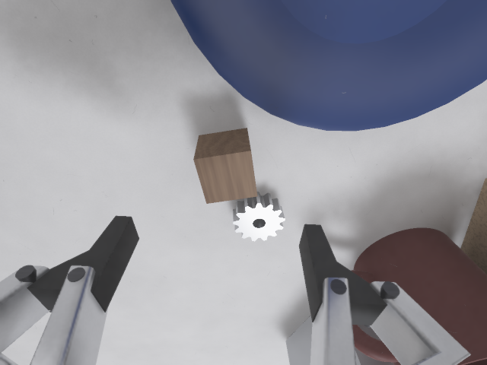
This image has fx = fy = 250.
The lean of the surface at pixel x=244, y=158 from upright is 90°.
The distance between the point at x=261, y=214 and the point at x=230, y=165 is 49 millimeters.
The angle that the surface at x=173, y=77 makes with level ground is 0°.
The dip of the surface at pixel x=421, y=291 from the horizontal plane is 89°.
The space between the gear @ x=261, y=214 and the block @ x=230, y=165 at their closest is 16 millimeters.
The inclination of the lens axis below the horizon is 55°.
